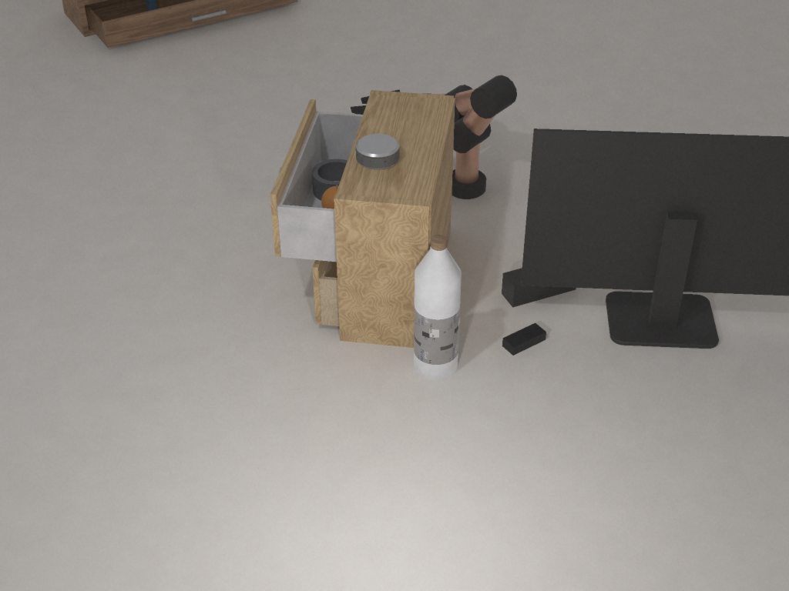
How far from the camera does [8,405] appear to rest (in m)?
2.227

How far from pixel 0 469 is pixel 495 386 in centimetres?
93.9

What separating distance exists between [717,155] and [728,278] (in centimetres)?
29.6

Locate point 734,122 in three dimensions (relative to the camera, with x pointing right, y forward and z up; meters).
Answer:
(0.901, 3.063, 0.458)

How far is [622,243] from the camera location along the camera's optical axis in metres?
2.301

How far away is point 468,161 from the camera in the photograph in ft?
8.966

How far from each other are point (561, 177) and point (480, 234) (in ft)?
1.568

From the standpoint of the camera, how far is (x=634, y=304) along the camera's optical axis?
245.0 centimetres

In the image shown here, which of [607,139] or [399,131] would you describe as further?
[399,131]

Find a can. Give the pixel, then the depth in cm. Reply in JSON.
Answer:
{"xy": [377, 151], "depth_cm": 222.1}

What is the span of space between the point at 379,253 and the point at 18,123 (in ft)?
4.402

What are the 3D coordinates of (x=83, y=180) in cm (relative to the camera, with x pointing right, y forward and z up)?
(-76.6, 285.0, 28.4)

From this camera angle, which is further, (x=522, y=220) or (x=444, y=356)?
(x=522, y=220)

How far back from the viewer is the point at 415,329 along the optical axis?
2.238 m

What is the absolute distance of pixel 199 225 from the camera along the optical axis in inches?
106.28

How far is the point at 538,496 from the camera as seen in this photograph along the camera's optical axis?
204.4 centimetres

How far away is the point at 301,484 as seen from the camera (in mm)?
2068

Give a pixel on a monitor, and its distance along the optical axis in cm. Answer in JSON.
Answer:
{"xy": [658, 225], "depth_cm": 226.8}

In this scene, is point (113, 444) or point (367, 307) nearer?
point (113, 444)
